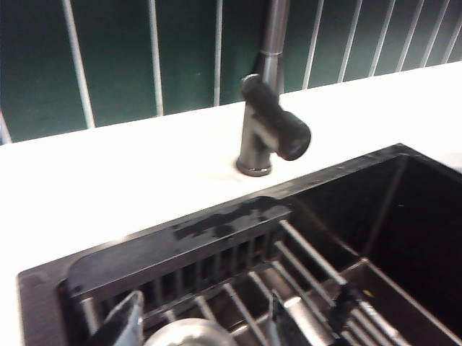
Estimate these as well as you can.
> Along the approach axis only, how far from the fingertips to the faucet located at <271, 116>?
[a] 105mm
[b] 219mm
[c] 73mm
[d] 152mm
b
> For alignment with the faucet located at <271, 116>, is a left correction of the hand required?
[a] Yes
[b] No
b
